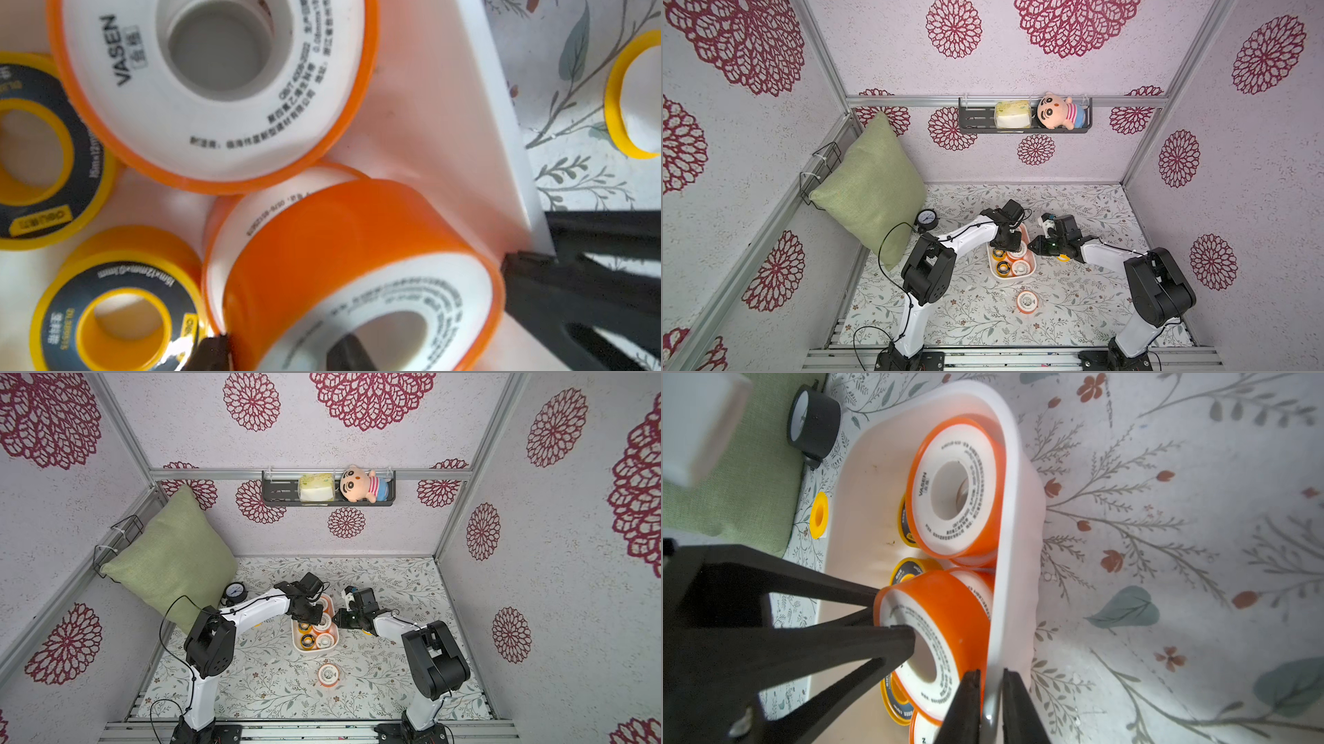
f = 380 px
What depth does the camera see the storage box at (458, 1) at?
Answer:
8.2cm.
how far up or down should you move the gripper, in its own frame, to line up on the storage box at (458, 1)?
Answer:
Up by 7.7cm.
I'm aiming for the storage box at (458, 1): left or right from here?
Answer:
Right.
